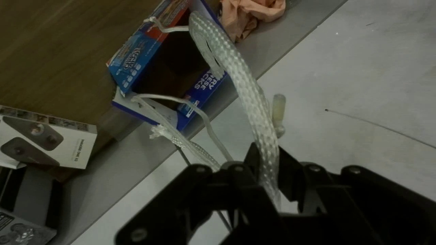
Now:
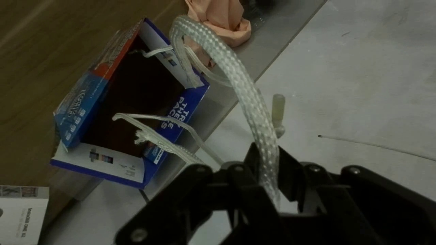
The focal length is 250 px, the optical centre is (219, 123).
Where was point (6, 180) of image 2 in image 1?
[65, 115]
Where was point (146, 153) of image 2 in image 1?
[179, 108]
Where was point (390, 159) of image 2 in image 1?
[378, 133]
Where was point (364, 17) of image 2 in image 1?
[391, 10]
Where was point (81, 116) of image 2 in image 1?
[137, 70]
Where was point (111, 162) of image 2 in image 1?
[153, 110]
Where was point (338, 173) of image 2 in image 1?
on the gripper
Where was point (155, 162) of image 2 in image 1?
[187, 115]
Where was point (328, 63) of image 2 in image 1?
[348, 49]
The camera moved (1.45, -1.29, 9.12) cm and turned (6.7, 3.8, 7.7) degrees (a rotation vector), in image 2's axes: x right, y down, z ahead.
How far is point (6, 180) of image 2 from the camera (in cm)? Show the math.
Same point in image 1: (65, 115)
Lens distortion: small
Corrected for the turn = (65, 115) rotated by (-6.7, -3.8, -7.7) degrees = (42, 168)
Parallax in x = 42 - 6 = 36 px
Pixels from centre = 42 - 219 = -177 px
Depth = (focal length · move right - pixels from centre · move ahead) / parallax = (250 · 1.45 - (-177) · 9.12) / 36 = (362.5 - (-1614.24)) / 36 = 1976.74 / 36 = 54.9 cm
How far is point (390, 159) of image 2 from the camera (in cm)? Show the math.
Same point in image 1: (378, 133)
Lens distortion: small
Corrected for the turn = (378, 133) rotated by (-6.7, -3.8, -7.7) degrees = (358, 142)
Parallax in x = 358 - 390 = -32 px
Pixels from centre = 358 - 219 = 139 px
Depth = (focal length · move right - pixels from centre · move ahead) / parallax = (250 · 1.45 - 139 · 9.12) / (-32) = (362.5 - 1267.68) / (-32) = -905.18 / (-32) = 28.3 cm
